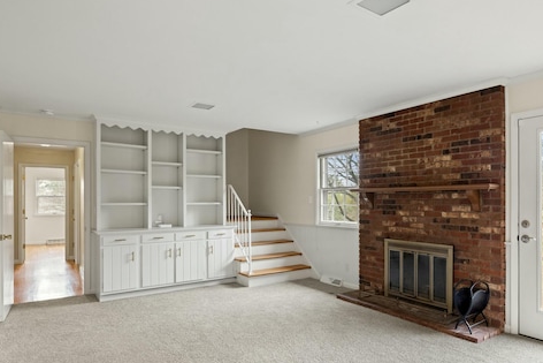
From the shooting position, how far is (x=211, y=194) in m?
6.66

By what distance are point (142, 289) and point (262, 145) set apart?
368 centimetres

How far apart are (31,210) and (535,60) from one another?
473 inches

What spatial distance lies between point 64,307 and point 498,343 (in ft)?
15.7

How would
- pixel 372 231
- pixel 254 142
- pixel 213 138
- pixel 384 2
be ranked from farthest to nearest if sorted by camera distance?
1. pixel 254 142
2. pixel 213 138
3. pixel 372 231
4. pixel 384 2

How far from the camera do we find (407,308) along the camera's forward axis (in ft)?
13.7

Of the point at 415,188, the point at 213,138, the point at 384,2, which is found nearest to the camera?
the point at 384,2

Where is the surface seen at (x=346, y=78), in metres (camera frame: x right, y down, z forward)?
(0.72, -0.96, 3.73)

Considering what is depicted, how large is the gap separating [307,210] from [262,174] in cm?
173

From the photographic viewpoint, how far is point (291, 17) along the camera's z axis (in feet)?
8.34

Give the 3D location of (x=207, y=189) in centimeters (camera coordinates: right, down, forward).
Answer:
(-104, 14, 664)

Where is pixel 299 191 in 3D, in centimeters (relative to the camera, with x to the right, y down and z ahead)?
(49, 18, 667)

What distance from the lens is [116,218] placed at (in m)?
5.87

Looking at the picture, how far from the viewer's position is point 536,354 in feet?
9.78

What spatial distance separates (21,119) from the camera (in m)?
5.40

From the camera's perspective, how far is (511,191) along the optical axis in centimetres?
352

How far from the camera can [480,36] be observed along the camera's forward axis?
106 inches

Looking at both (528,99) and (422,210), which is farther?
(422,210)

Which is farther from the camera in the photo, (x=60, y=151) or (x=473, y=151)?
(x=60, y=151)

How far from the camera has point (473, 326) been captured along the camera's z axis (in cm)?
354

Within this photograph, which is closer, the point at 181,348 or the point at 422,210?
the point at 181,348

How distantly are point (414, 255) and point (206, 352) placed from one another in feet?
7.98

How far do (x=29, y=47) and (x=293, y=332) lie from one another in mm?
3201
